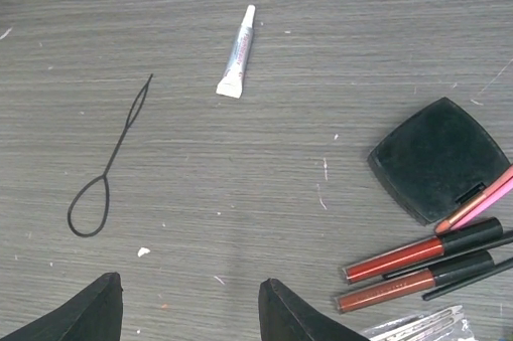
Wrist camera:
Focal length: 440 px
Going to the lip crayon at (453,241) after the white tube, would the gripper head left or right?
right
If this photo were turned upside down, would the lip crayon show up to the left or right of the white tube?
left
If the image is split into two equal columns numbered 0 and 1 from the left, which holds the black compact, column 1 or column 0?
column 1
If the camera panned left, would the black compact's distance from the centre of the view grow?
yes
